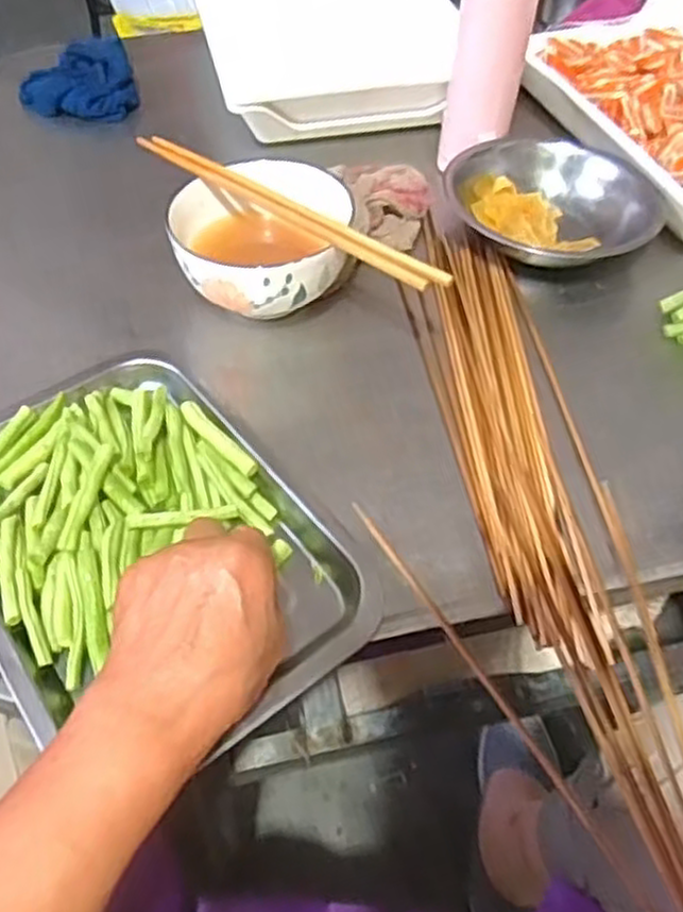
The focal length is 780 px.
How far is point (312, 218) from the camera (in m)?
0.540
